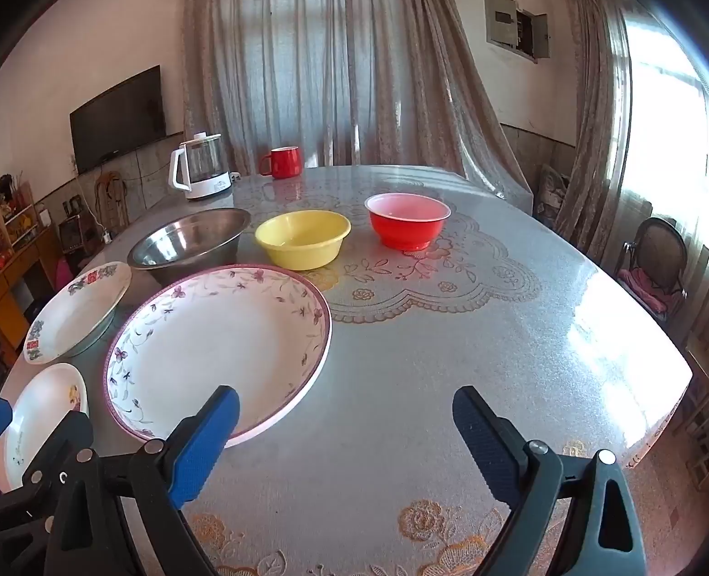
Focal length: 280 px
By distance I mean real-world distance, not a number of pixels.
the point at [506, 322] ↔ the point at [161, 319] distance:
0.349 m
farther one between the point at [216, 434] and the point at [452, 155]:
the point at [452, 155]
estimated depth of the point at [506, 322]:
0.248 m
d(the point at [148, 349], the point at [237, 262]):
0.171 m
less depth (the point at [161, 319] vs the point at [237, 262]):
the point at [161, 319]
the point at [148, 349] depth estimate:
0.205 m
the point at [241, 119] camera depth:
1.522 m
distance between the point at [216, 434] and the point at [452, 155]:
1.923 m
